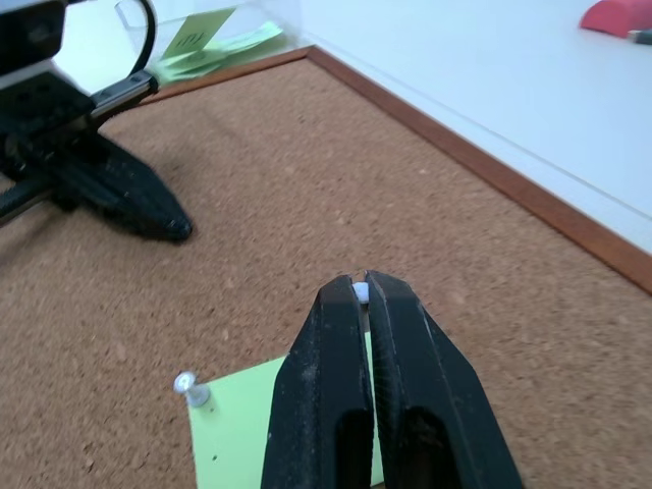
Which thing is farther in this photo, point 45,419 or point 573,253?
point 573,253

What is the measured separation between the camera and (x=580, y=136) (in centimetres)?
25.5

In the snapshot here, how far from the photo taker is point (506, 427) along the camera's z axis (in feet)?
0.422

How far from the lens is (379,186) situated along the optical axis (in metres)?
0.216

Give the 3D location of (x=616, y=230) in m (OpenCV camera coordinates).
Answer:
(0.145, -0.008, 0.195)

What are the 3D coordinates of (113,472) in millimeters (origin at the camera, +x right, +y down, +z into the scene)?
(-66, 71, 127)

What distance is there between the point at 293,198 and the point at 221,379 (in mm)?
104

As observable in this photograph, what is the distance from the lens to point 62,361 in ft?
0.512

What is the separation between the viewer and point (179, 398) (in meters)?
0.142

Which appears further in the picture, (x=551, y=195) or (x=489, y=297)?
(x=551, y=195)

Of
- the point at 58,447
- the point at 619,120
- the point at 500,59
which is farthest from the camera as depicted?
the point at 500,59

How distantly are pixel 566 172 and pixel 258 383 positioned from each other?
0.207m

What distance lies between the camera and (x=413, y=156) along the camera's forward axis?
234 mm

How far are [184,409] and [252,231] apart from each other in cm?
8.8

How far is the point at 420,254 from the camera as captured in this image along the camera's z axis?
181 millimetres

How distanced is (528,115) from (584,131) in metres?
0.036

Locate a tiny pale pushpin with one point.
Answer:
[358, 293]

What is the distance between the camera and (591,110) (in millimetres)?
276
